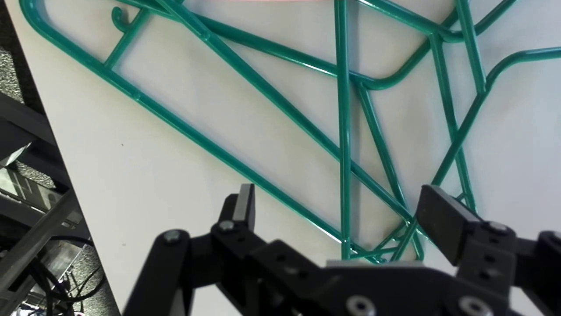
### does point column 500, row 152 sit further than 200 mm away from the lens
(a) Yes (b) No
a

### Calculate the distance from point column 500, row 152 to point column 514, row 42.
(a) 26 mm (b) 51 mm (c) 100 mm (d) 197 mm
c

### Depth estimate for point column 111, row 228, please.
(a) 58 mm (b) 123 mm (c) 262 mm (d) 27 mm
c

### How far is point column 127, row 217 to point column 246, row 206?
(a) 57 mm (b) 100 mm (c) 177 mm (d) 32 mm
c

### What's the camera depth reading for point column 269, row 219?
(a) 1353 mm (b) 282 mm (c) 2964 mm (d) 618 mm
b

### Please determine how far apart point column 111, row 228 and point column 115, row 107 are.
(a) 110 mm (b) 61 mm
a

